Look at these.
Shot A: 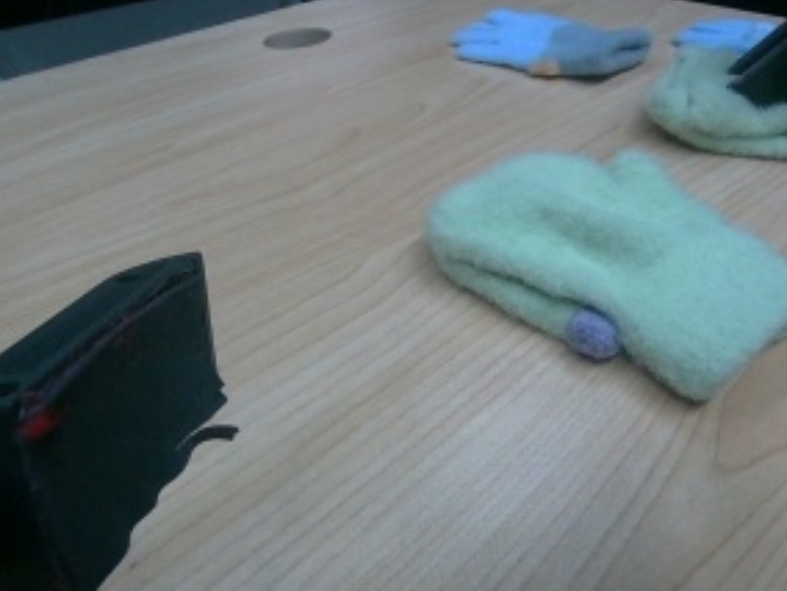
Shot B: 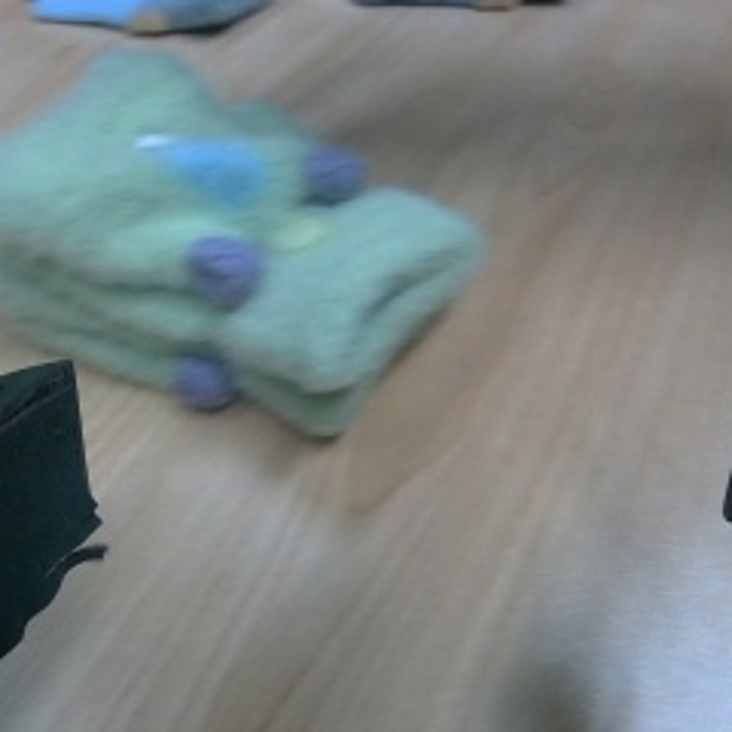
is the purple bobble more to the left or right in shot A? right
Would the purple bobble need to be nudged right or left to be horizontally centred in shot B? right
